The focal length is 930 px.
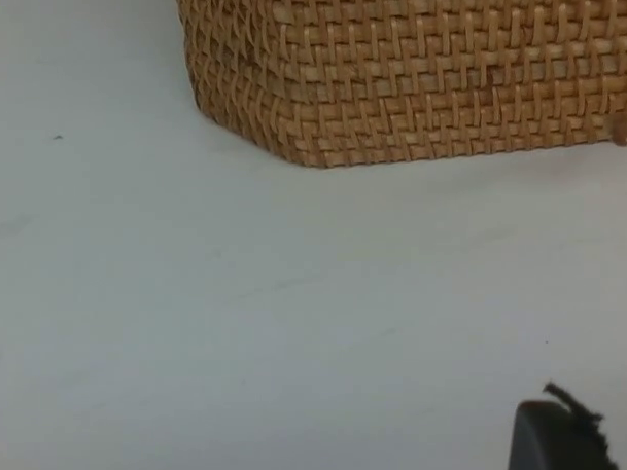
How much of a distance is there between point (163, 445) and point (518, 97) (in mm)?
164

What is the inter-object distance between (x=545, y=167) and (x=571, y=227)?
0.031 meters

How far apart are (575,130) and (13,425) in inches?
8.22

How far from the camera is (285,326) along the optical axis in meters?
0.285

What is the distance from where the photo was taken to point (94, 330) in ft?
0.948

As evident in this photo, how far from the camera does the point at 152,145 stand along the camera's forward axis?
0.354 metres

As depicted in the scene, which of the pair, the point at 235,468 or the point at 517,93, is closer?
the point at 235,468

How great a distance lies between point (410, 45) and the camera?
0.983ft

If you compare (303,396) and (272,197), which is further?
(272,197)

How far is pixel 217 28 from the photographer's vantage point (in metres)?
0.319

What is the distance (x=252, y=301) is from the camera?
294mm

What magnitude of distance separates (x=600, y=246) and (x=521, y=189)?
35mm

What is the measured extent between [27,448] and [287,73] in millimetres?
143

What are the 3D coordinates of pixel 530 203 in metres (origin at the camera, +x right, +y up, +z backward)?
(0.073, 0.011, -0.318)

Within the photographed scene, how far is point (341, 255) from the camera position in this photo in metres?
0.306

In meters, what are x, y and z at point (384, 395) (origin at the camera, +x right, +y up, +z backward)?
(0.020, -0.046, -0.265)

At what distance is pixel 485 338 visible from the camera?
27.7cm

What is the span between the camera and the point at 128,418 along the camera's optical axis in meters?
0.265

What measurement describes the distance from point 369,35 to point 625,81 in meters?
0.088

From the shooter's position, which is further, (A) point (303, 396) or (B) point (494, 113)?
(B) point (494, 113)

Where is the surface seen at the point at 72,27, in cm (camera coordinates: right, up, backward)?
(-11.0, 9.5, -42.1)
